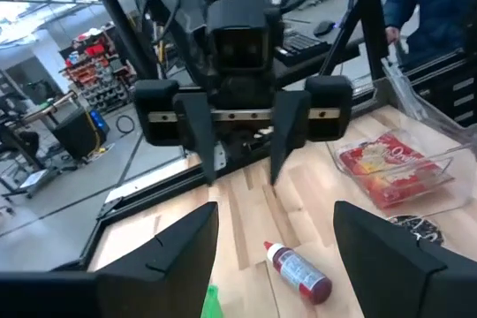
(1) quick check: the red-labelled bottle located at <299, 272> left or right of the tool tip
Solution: The answer is right.
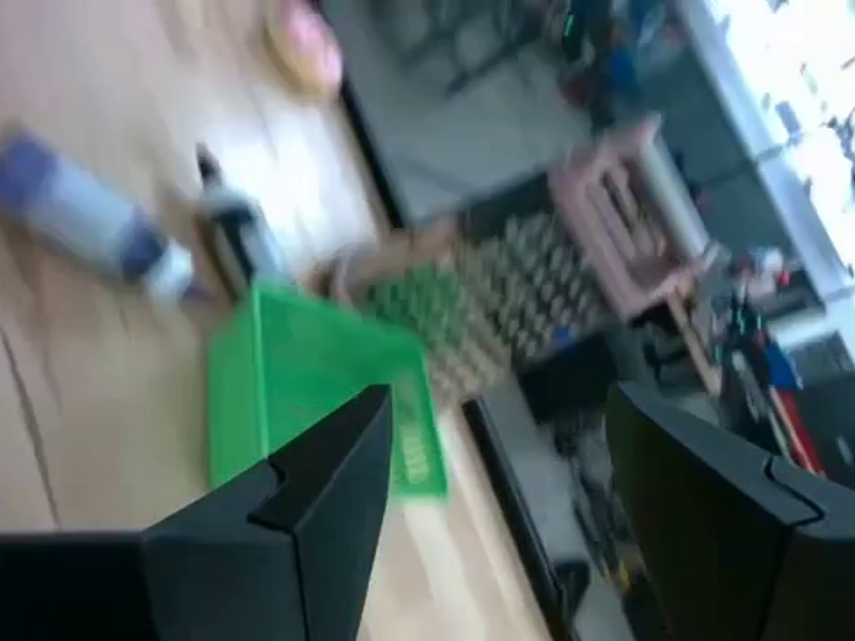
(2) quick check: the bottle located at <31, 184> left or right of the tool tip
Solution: The answer is left.
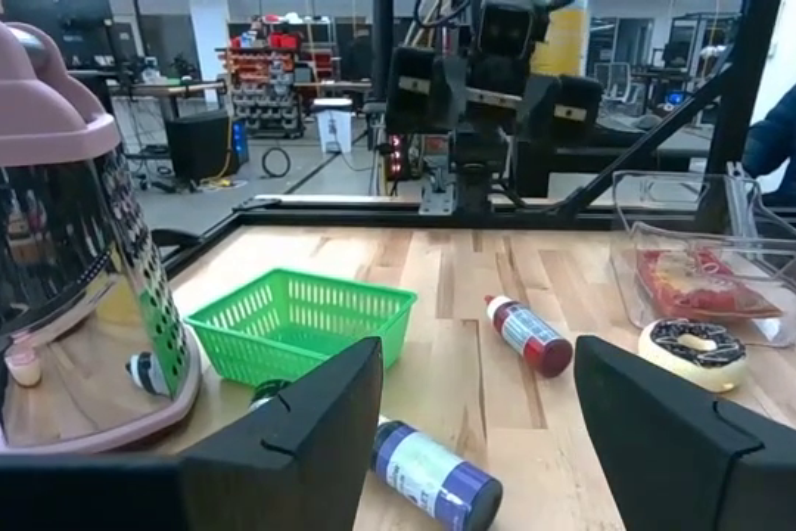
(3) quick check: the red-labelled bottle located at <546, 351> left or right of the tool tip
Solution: The answer is right.
